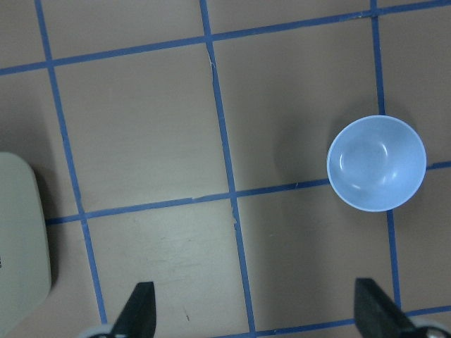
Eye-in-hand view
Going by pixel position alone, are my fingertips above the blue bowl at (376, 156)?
no
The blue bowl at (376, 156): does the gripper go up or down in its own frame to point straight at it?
up
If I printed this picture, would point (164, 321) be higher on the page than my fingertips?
no
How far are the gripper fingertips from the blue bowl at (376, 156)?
15.7 in
